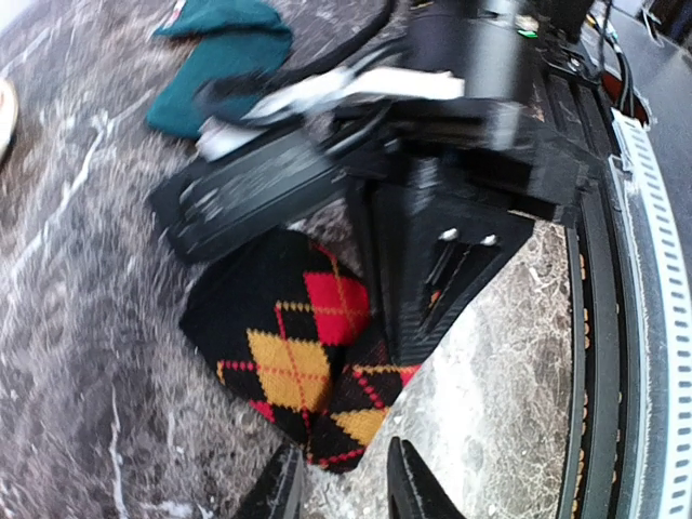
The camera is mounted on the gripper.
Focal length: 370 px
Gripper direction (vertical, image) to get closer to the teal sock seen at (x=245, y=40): up.
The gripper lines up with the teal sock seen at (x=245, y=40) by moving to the left.
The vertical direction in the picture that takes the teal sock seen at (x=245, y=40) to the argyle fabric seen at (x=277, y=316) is down.
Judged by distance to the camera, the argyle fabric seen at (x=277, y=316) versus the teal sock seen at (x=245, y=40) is closer.
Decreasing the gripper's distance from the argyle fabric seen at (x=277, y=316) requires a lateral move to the left.
